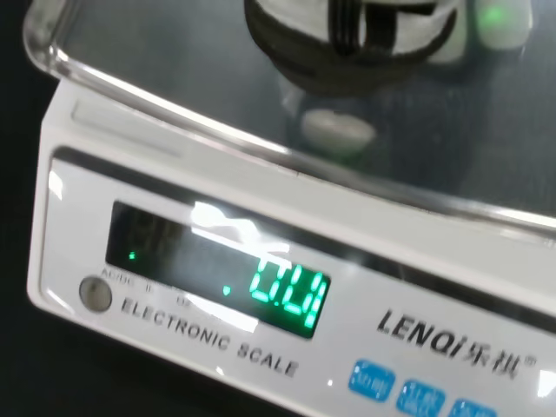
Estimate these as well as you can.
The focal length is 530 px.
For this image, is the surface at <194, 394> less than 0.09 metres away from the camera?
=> Nope.
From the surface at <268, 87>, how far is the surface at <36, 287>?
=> ~0.113 metres.
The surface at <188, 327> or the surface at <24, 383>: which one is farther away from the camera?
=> The surface at <24, 383>.
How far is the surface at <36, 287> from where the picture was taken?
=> ~0.191 metres.
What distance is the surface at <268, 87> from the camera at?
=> ~0.146 metres.
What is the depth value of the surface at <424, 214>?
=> ~0.151 metres.
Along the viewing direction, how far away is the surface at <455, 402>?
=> ~0.164 metres.
